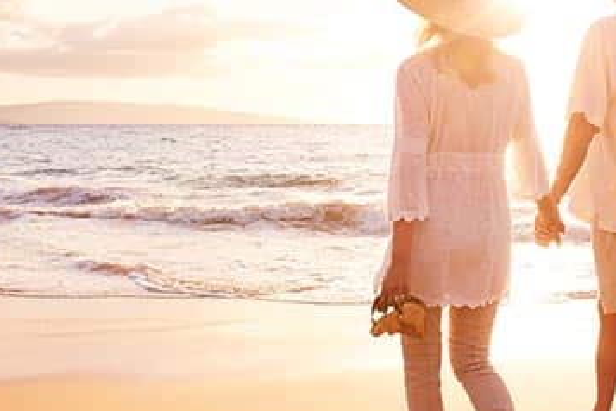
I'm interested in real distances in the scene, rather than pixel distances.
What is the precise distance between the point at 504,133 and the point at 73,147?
161 ft

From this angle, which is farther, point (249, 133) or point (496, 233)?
point (249, 133)

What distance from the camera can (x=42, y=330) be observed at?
23.7 ft

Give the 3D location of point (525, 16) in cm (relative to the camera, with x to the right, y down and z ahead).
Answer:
(78, -68, 320)

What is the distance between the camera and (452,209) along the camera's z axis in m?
3.21

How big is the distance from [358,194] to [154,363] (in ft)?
53.7

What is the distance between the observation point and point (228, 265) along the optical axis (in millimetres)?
11226

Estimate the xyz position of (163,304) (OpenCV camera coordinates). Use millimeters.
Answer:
(-1273, 875, 8287)

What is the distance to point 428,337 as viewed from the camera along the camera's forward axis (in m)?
3.38

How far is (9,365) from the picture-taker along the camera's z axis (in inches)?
239

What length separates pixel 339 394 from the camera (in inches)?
209

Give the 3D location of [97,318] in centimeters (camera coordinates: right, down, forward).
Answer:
(-170, 91, 766)

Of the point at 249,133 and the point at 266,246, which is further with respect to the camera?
the point at 249,133

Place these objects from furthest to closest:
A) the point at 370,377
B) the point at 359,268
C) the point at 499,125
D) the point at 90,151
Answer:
the point at 90,151, the point at 359,268, the point at 370,377, the point at 499,125

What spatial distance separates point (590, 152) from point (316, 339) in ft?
11.3

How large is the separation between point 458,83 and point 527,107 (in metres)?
0.37

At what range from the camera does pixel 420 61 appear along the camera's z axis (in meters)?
3.12

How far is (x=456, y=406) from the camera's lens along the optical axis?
4900mm

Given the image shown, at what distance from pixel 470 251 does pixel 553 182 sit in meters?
0.63

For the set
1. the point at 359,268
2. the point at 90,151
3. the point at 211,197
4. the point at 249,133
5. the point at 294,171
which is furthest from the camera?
the point at 249,133

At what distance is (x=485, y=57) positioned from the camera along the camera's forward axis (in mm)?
3155

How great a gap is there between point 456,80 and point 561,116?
80 cm

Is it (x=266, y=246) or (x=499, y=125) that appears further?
(x=266, y=246)
